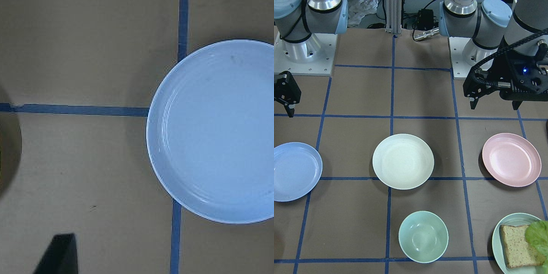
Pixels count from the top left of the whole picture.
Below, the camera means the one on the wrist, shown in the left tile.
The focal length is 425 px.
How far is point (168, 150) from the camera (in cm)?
47.4
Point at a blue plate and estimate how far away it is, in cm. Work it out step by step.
Pixel: (239, 129)
Edge pixels: (239, 40), (239, 223)
Size in pixels = 223 - 40 = 183 px
Actual size: about 20.4 cm
Depth = focal length * actual size / size in pixels = 425 * 20.4 / 183 = 47.4 cm
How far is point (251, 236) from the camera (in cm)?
49.2
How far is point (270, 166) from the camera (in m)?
0.482
